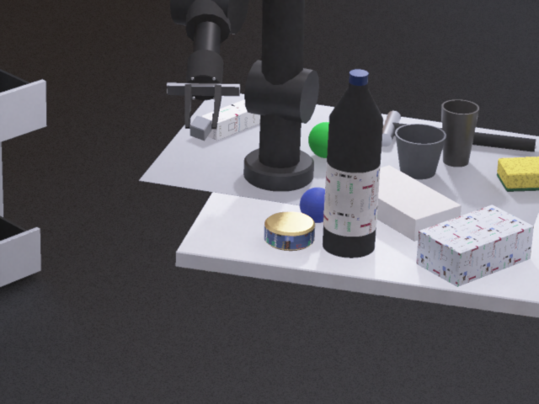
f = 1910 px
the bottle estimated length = 0.32 meters
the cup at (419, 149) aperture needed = 0.08 meters
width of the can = 0.08 meters
